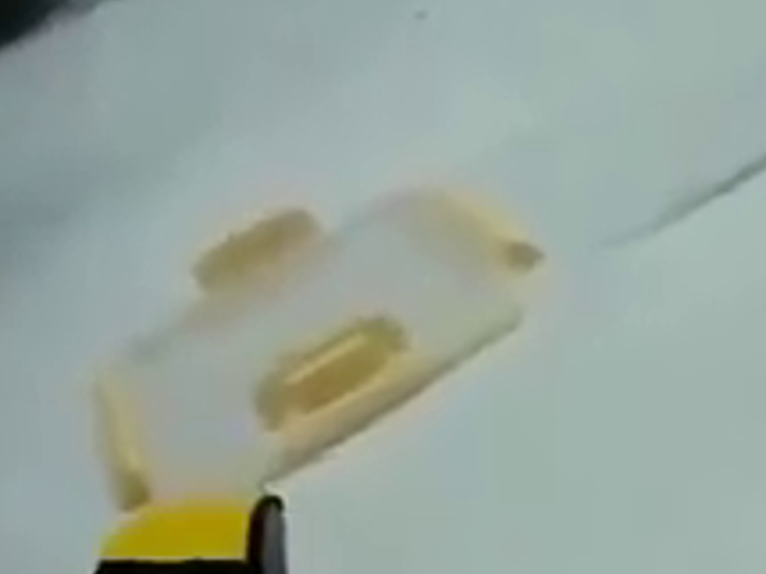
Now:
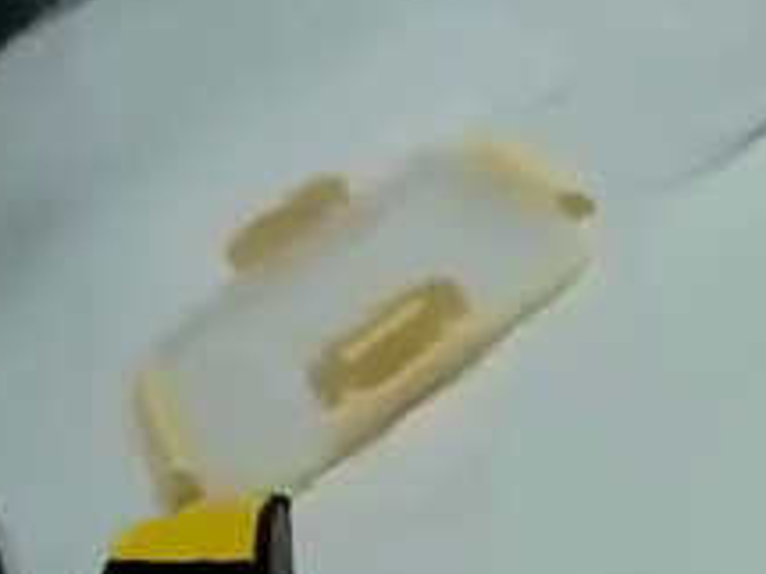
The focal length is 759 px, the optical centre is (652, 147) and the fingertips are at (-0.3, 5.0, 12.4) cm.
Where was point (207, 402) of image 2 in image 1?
[159, 411]
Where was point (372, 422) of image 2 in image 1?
[314, 443]
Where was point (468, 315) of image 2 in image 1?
[409, 351]
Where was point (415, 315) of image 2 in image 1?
[357, 348]
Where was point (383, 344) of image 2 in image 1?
[325, 372]
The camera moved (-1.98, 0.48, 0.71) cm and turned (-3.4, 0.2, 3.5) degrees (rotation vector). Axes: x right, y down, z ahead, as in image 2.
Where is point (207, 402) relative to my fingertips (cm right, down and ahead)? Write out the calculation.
In image 1: (159, 411)
Lens distortion: too large to triangulate
Estimated depth ≈ 25.3 cm
Right of the camera ≈ -17.8 cm
Down from the camera ≈ 10.2 cm
Offset = (right, down, depth) - fingertips = (-17.8, 10.2, 25.3) - (-0.3, 5.0, 12.4) = (-17.5, 5.2, 12.9) cm
Between the fingers? no
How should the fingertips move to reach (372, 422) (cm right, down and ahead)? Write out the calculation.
In image 1: (314, 443)
Lens distortion: too large to triangulate
Estimated depth ≈ 22.7 cm
Right of the camera ≈ -9.3 cm
Down from the camera ≈ 9.1 cm
Offset = (right, down, depth) - fingertips = (-9.3, 9.1, 22.7) - (-0.3, 5.0, 12.4) = (-9.0, 4.1, 10.3) cm
Between the fingers? no
